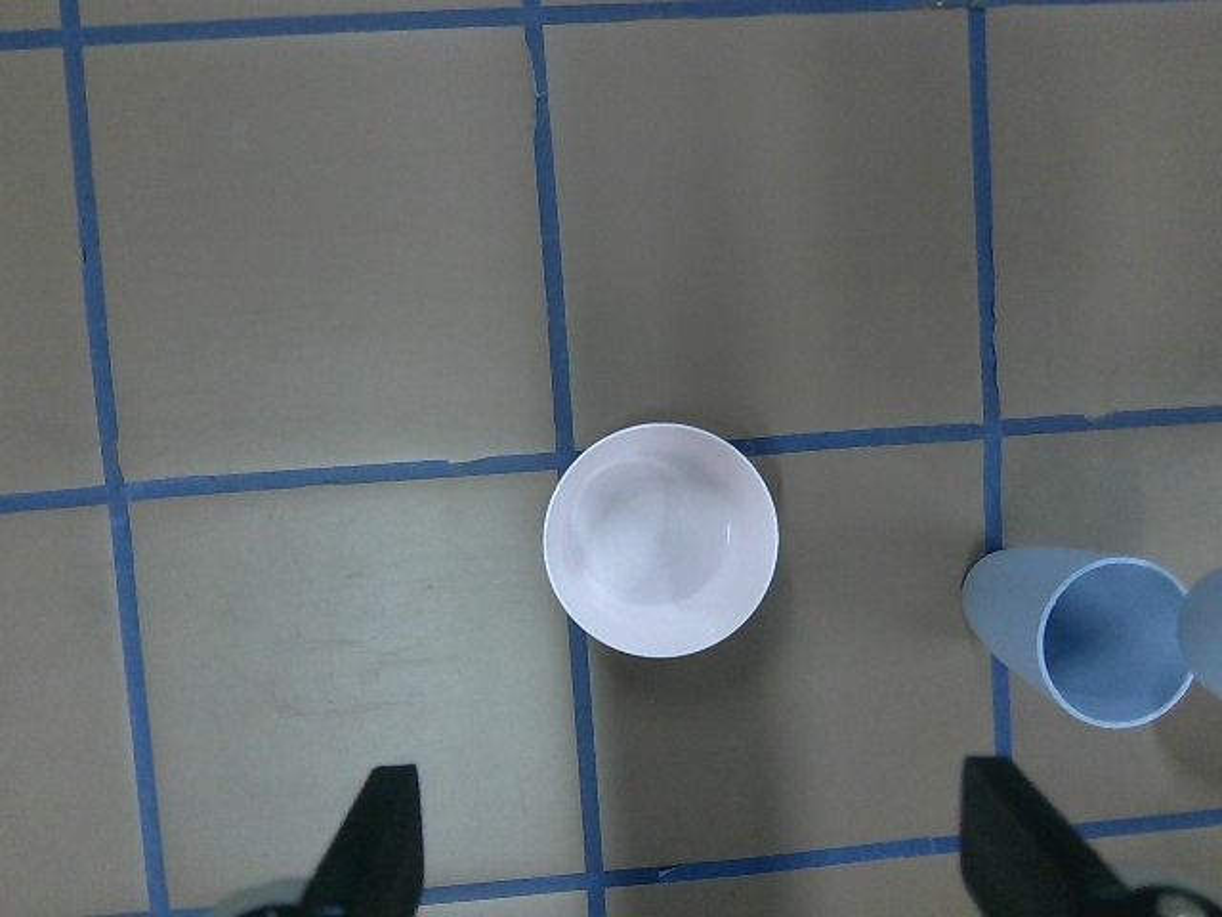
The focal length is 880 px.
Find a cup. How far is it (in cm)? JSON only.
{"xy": [1083, 621], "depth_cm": 47.8}
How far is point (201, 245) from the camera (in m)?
0.48
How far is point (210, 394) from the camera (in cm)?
48.5
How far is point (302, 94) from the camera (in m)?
0.47
